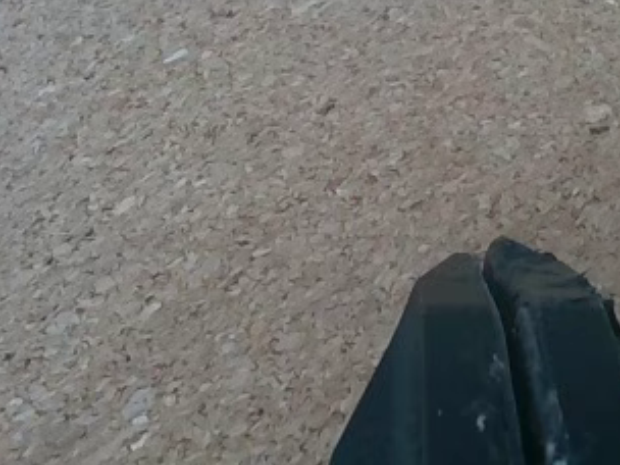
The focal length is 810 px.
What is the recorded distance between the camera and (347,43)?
144mm

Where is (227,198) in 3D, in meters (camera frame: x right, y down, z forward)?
(-0.012, -0.005, 0.128)

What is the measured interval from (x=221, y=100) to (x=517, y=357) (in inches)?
3.30

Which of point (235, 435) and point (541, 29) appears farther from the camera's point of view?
point (541, 29)

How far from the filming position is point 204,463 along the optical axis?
102mm

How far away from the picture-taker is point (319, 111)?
13.5 cm

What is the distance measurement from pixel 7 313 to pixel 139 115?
0.041 meters

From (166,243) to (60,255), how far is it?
17 mm

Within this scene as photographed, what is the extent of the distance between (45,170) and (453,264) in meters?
0.077

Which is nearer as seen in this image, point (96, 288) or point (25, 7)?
point (96, 288)

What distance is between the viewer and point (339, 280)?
11.3cm

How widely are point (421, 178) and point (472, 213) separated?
0.034 feet

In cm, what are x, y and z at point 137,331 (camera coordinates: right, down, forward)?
(-2.3, 1.4, 11.7)

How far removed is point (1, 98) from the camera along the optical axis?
15.6cm

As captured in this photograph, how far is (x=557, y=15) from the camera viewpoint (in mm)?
136

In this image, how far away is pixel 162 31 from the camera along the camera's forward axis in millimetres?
158

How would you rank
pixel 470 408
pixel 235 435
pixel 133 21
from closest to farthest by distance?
pixel 470 408 < pixel 235 435 < pixel 133 21

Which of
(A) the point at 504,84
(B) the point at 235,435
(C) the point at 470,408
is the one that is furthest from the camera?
(A) the point at 504,84

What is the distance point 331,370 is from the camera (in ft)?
0.345

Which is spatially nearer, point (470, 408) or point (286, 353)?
point (470, 408)

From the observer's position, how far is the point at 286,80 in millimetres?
142

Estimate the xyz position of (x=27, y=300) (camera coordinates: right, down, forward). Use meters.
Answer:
(-0.041, 0.010, 0.124)

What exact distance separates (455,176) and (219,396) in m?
0.046
